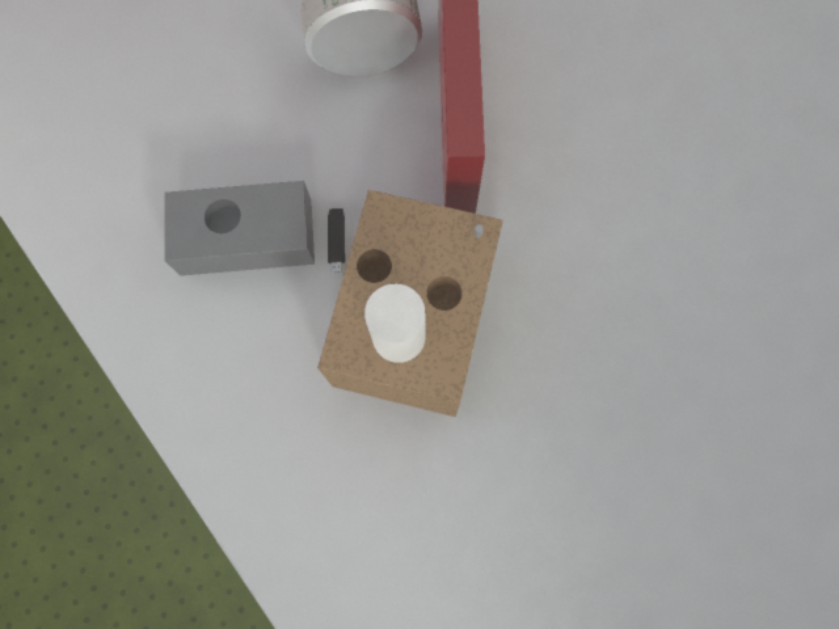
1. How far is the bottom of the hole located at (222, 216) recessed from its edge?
1.3 cm
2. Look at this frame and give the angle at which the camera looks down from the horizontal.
76 deg
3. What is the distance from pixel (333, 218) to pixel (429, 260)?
11.2 cm
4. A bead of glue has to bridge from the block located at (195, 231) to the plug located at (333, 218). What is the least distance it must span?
1.0 cm
